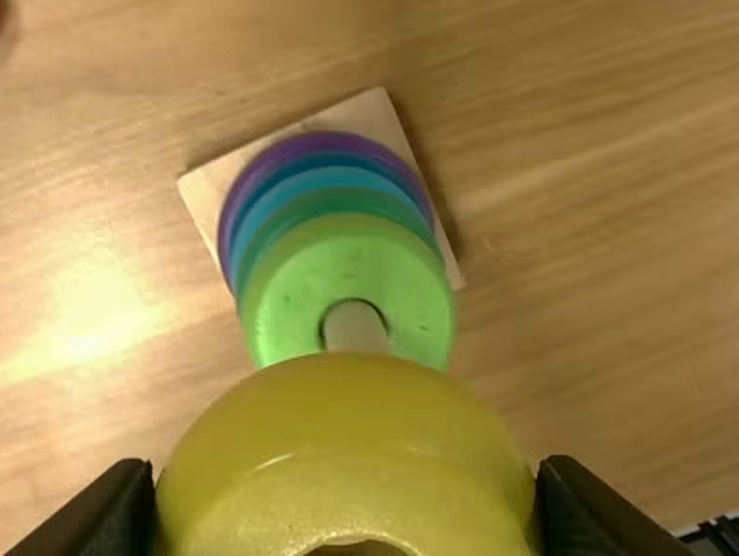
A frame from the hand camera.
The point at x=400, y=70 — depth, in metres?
0.275 m.
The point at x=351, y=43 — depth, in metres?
0.270 m.
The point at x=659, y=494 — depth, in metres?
0.342 m.
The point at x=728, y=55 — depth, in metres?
0.291 m.
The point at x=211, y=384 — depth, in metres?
0.300 m.
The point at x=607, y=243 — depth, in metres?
0.306 m.
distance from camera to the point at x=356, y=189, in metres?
0.199 m.
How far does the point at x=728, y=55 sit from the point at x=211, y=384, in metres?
0.250 m.
